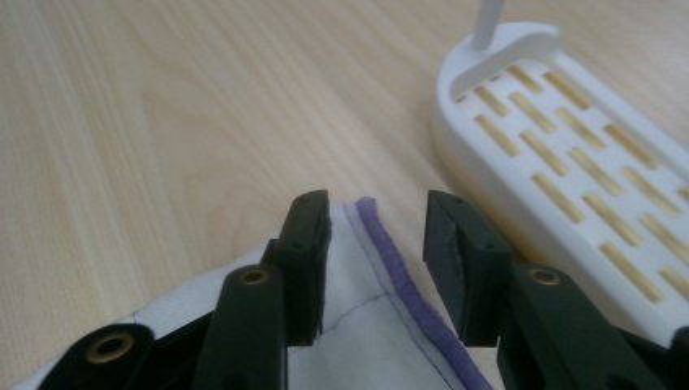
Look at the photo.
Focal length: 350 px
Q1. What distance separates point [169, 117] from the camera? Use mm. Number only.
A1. 170

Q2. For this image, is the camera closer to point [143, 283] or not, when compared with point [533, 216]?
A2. no

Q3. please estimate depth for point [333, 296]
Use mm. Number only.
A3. 130

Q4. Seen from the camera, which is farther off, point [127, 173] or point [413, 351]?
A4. point [127, 173]

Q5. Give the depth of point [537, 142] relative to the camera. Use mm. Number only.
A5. 134

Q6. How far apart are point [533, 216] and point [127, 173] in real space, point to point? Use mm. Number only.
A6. 168

